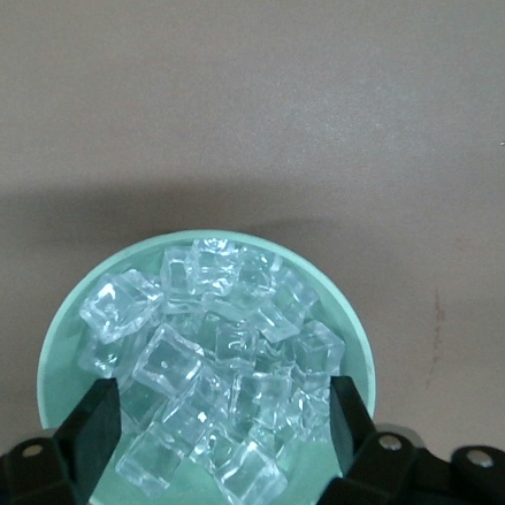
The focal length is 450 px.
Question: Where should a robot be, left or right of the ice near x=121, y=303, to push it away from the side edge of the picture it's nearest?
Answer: Left

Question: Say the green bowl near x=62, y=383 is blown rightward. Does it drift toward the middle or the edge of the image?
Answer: The middle

